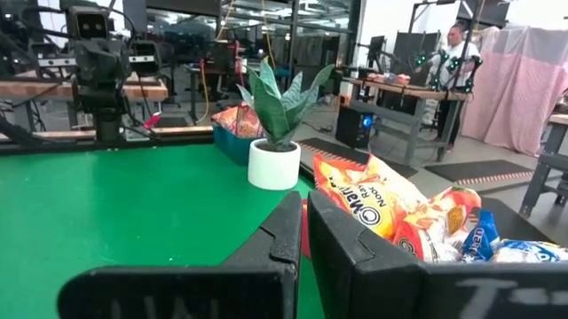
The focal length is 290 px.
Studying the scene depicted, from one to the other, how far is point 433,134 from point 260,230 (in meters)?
3.917

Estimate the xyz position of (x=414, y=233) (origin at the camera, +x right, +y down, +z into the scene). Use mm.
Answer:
(108, 60, 234)

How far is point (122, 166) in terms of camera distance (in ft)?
1.930

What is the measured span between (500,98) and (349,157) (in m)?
2.266

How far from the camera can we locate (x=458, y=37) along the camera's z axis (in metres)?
2.686

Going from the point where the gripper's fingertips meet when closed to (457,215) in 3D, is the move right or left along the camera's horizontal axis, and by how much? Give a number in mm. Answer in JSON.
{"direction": "right", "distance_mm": 149}

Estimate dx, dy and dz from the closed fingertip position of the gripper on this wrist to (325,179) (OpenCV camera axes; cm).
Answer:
(3.9, 0.4, 22.2)

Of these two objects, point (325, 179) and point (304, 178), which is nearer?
point (325, 179)

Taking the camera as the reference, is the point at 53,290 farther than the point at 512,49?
No

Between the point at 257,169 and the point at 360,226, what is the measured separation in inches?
18.64

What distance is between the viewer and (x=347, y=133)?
352.5cm

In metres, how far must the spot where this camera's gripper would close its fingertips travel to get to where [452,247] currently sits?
0.199

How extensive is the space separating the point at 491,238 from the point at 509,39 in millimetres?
4439

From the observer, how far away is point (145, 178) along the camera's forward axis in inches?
21.32

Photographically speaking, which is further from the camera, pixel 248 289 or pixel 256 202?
pixel 256 202

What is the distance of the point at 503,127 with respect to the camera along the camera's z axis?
3.668 meters

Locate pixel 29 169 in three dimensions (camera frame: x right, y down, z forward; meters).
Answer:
(-0.476, 0.018, 0.538)

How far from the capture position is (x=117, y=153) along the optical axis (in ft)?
2.154

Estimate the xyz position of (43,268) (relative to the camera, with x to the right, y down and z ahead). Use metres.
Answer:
(-0.259, 0.118, 0.309)

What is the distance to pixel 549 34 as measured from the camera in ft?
10.398

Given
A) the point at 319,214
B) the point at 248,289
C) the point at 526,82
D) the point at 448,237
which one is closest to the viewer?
the point at 248,289

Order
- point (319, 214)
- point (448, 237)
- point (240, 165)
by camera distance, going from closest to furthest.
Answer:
1. point (319, 214)
2. point (448, 237)
3. point (240, 165)

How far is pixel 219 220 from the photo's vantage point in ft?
1.412

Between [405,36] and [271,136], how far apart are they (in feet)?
9.069

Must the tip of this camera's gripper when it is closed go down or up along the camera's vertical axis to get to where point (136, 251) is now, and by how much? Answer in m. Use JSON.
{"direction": "down", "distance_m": 0.093}

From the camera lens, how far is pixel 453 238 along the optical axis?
0.840 feet

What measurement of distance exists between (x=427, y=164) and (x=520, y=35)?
2.054 metres
